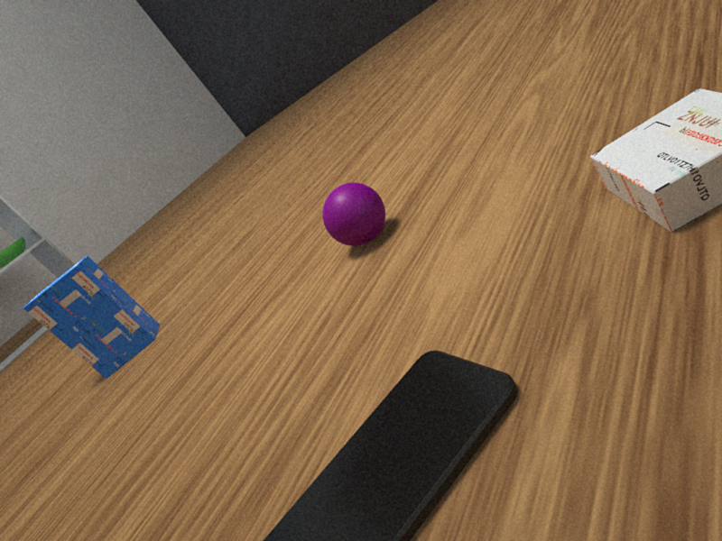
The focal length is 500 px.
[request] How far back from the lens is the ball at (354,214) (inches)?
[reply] 19.7
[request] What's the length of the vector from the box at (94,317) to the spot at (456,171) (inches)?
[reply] 22.4
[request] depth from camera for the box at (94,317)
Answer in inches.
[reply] 29.6
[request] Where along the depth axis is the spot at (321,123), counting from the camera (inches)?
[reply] 64.6
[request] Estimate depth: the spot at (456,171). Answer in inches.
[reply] 21.5
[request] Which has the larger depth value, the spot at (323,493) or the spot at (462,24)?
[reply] spot at (462,24)
